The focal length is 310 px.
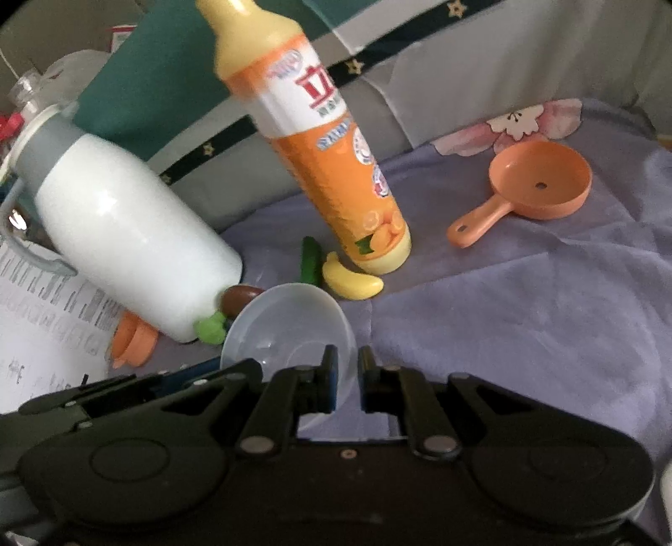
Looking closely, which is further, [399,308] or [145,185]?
[145,185]

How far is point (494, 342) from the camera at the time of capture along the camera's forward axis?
18.0 centimetres

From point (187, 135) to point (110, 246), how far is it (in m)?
0.144

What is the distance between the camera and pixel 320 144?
16.9cm

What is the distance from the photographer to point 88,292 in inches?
19.52

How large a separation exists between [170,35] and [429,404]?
29.8 cm

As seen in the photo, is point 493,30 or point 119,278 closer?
point 493,30

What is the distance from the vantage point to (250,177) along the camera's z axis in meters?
0.324

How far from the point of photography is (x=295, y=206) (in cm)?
35.7

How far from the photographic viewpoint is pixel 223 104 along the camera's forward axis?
24.7 centimetres

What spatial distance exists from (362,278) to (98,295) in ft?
1.991

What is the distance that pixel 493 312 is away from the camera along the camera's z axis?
19.2 cm

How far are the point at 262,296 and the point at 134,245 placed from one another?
178 millimetres

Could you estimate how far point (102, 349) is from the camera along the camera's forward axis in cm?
46.0

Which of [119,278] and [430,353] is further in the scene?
[119,278]

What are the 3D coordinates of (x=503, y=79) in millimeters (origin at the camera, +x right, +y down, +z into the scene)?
(152, -191, 230)

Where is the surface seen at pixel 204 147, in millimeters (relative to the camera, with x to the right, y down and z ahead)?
(-156, -140, 294)

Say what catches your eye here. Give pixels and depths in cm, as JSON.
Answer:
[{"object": "orange plastic toy pan", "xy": [542, 185], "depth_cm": 21.9}]
